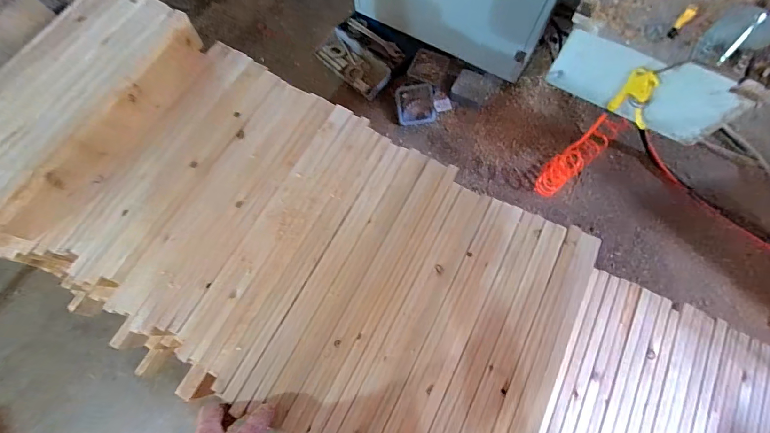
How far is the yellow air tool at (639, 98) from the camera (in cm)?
69.1
